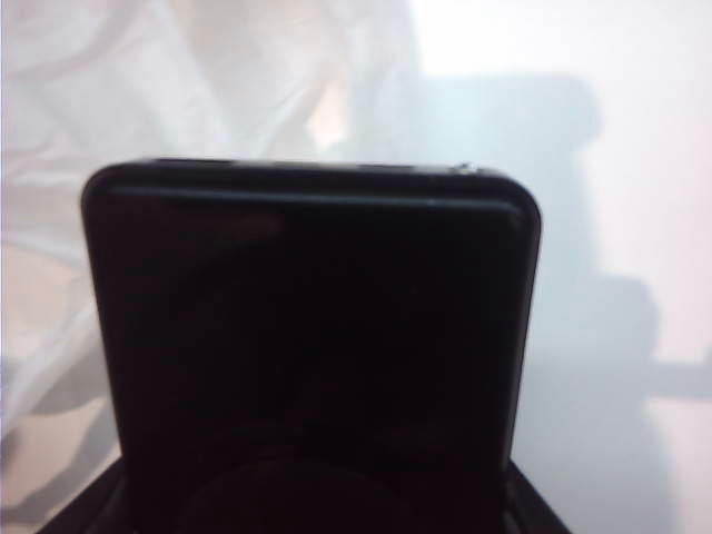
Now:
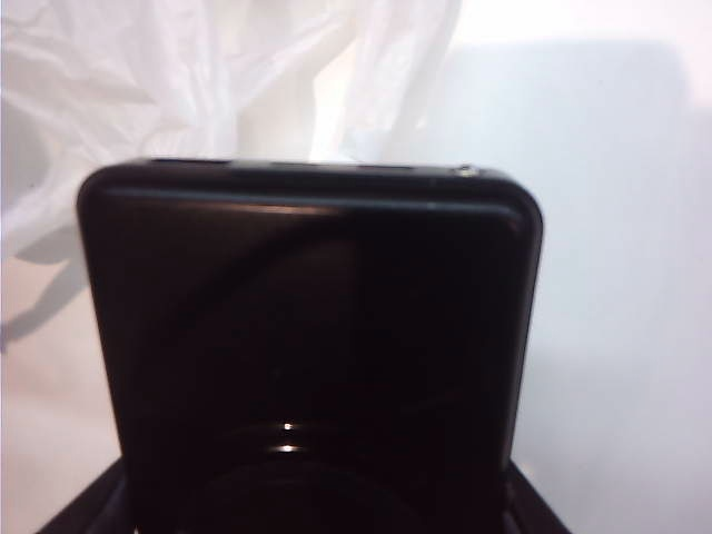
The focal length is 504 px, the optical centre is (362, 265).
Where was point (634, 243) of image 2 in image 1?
hidden
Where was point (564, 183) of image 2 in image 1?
hidden
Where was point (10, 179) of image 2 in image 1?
out of view
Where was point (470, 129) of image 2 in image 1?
hidden
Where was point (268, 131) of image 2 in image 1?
hidden
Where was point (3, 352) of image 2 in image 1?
out of view
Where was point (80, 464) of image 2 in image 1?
out of view
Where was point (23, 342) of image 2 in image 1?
out of view
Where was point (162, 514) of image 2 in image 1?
on the gripper
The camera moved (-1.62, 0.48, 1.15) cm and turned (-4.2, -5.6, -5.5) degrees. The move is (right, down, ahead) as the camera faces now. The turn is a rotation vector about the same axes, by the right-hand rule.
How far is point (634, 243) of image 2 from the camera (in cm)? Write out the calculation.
In image 1: hidden, so can't triangulate
Depth: about 17.4 cm
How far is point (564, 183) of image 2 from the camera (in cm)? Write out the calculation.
In image 1: hidden, so can't triangulate
Depth: about 17.8 cm
